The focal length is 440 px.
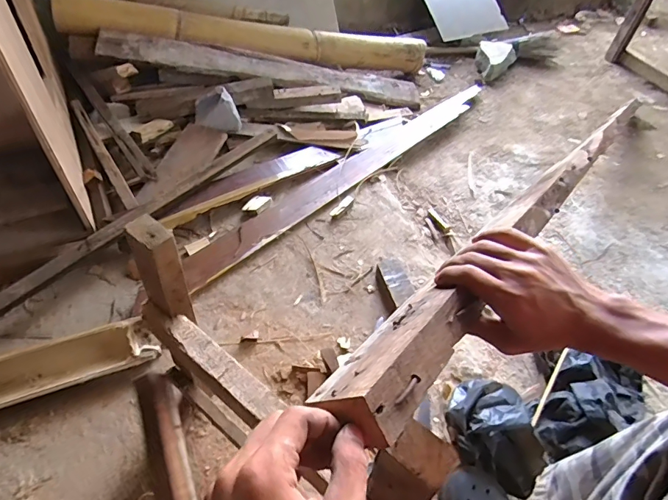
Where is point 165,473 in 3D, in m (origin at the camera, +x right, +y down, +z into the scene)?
(-0.249, 0.331, 0.647)

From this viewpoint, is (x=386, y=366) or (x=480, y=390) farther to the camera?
(x=480, y=390)

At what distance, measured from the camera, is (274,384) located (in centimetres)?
85.7

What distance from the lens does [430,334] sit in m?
0.333

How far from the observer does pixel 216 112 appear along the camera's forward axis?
1.279 metres

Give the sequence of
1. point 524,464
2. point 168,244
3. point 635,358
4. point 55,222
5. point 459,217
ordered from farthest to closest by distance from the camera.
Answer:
point 459,217 → point 55,222 → point 524,464 → point 168,244 → point 635,358

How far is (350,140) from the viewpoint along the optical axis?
1.322m

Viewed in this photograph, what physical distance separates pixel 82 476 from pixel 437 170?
1.170 m

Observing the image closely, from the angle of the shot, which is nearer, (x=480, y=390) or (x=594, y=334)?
(x=594, y=334)

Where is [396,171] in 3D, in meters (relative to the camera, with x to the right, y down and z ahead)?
(0.195, -0.243, 1.352)

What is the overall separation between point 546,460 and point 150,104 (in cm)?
134.4

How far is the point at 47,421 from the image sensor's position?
0.781m

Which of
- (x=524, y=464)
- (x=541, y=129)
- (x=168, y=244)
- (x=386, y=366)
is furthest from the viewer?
(x=541, y=129)

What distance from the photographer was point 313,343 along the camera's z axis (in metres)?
0.918

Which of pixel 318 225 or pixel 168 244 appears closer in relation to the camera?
pixel 168 244

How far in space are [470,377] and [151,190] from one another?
34.99 inches

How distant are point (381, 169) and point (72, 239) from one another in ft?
2.747

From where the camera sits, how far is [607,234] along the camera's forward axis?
125.1 centimetres

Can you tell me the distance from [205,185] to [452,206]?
693 millimetres

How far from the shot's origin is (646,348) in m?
0.341

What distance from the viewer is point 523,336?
0.374 meters

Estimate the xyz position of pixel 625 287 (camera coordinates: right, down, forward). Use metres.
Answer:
(0.758, 0.098, 1.133)

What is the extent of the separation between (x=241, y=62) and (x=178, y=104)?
242 millimetres
